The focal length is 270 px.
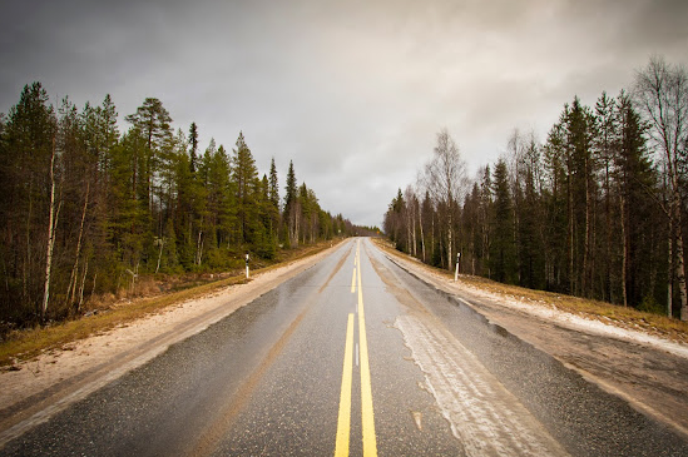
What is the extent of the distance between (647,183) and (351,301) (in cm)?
2015

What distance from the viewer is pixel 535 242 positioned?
881 inches

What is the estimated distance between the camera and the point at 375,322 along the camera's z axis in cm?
655

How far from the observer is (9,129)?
66.1 ft

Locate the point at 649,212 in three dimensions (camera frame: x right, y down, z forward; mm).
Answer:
(19805, -1052, 16179)

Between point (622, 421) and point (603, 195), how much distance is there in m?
22.7

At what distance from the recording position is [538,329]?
20.5 ft

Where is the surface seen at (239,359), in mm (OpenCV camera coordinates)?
(-1729, 2209, 4646)

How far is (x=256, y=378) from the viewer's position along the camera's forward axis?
4.00 metres

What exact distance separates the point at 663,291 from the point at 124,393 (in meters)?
34.7

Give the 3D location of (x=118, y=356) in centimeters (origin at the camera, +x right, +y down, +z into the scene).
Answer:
(-396, 225, 498)

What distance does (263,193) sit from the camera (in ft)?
131

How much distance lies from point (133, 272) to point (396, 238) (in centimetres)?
5538

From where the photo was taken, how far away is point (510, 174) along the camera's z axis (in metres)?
21.5

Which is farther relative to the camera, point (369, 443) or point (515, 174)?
point (515, 174)

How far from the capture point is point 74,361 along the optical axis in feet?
16.0

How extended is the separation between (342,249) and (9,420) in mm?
36625

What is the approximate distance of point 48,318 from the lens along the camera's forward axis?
34.1 feet

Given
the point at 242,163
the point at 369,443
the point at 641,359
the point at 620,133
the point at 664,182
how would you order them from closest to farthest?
the point at 369,443, the point at 641,359, the point at 664,182, the point at 620,133, the point at 242,163

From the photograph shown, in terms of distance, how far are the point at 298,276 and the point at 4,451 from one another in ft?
40.2

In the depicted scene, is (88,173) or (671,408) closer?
(671,408)

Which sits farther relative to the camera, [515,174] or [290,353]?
[515,174]

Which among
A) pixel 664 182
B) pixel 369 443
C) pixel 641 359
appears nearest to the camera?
pixel 369 443
